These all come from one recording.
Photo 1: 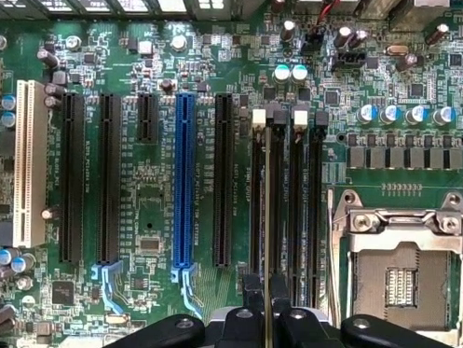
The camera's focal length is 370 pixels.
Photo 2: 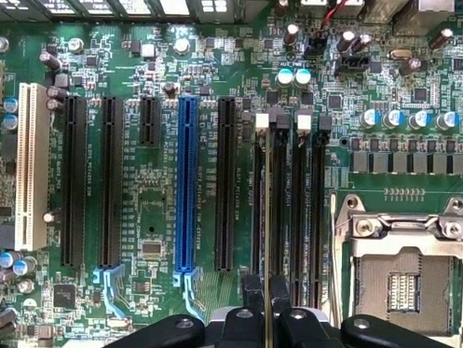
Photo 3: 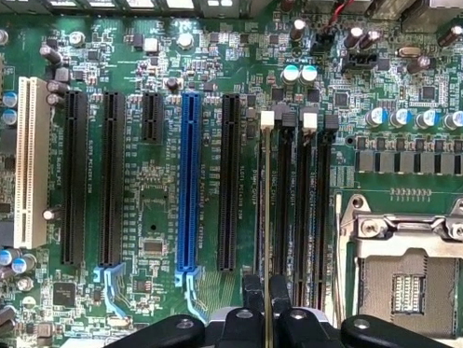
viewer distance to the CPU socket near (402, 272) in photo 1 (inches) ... 8
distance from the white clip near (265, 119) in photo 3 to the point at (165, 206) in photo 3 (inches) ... 3
